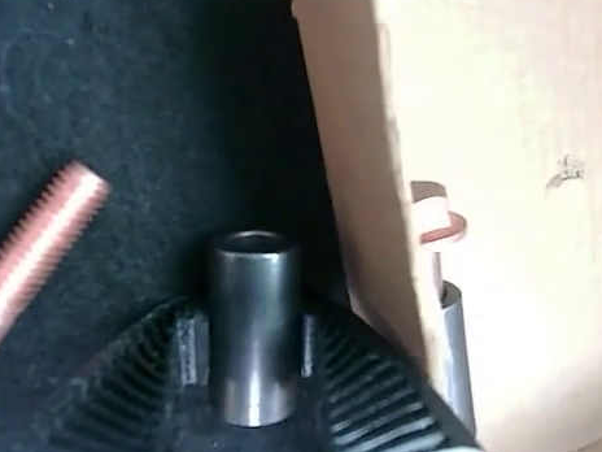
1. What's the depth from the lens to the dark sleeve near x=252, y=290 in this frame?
11.3 cm
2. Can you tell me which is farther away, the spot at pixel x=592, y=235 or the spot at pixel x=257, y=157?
the spot at pixel x=592, y=235
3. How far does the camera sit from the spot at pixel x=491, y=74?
13.9 cm
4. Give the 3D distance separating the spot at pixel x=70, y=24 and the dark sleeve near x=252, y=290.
6.1 cm
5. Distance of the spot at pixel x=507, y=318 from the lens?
16.0 cm
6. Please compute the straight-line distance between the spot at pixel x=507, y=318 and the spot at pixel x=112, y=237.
10.4 cm
